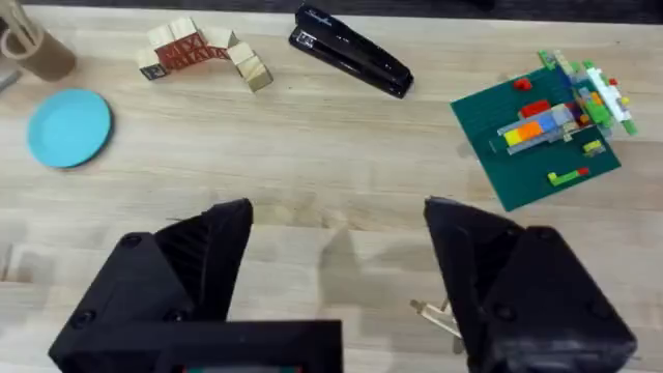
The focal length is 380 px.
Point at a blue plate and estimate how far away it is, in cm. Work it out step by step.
Location: (69, 120)
Opposite edges: (28, 128), (110, 128)
Span in pixels = 110 − 28 = 82 px
True span ≈ 11.7 cm
Depth = focal length × true span ÷ span in pixels = 380 × 11.7 ÷ 82 = 54.2 cm
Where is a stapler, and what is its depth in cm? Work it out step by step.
Location: (323, 36)
Opposite edges: (296, 23), (411, 80)
Span in pixels = √((411 − 296)² + (80 − 23)²) = 128 px
True span ≈ 16.8 cm
Depth = focal length × true span ÷ span in pixels = 380 × 16.8 ÷ 128 = 49.9 cm
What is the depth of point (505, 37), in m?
0.534
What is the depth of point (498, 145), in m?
0.425
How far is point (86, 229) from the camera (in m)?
0.486
